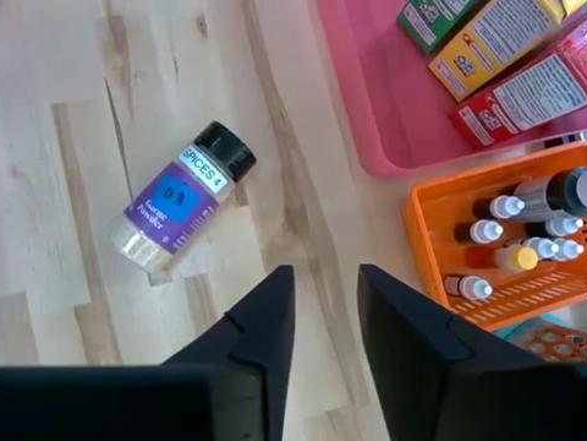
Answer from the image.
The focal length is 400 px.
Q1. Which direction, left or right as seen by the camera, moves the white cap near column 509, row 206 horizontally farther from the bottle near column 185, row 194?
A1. Right.

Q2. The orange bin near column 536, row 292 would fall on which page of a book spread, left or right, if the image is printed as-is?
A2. Right.

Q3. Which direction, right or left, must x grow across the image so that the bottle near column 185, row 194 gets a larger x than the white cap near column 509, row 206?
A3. Left.

